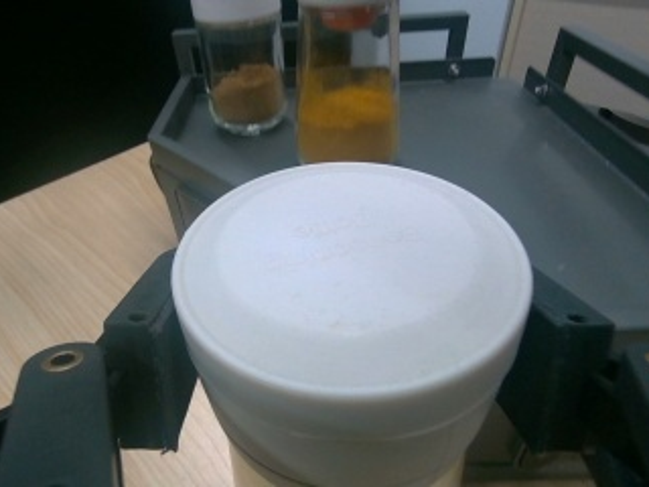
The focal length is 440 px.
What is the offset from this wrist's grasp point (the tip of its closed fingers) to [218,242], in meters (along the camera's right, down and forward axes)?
(-0.019, -0.009, -0.039)

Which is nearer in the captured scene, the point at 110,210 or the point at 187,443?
the point at 187,443

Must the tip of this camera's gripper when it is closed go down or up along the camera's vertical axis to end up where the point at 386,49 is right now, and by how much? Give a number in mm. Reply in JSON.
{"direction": "up", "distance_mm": 109}

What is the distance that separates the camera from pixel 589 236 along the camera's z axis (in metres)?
0.242

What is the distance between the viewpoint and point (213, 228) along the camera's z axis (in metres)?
0.077

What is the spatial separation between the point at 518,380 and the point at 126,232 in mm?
453

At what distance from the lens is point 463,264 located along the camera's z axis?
0.070 meters

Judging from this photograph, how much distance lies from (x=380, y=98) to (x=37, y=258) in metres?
0.385

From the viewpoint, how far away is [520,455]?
0.719ft

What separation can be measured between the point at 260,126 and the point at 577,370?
0.291 metres

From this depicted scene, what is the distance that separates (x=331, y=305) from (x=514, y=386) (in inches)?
1.70

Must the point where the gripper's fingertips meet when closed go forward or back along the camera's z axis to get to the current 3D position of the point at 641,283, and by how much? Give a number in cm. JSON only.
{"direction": "forward", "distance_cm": 10.4}

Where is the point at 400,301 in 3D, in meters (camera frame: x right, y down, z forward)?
(0.011, 0.008, 0.064)

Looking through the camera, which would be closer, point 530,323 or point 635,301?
point 530,323

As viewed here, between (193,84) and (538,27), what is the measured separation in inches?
53.50

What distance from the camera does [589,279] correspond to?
0.218m

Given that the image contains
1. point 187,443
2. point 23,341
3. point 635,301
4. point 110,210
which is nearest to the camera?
point 635,301

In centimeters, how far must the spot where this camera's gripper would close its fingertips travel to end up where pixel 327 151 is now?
15.1

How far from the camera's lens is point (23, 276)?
1.335 ft

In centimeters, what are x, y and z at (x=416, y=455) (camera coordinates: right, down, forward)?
(1.3, 3.0, 6.2)

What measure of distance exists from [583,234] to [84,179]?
1.782ft

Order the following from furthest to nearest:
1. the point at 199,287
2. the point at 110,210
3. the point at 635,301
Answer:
the point at 110,210
the point at 635,301
the point at 199,287

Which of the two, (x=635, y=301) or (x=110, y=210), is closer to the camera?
(x=635, y=301)

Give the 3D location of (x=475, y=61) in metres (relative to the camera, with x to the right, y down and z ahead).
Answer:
(0.134, -0.162, 0.401)

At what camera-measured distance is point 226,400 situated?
63mm

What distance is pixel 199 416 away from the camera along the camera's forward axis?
0.293 metres

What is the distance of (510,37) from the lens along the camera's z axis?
1.460 meters
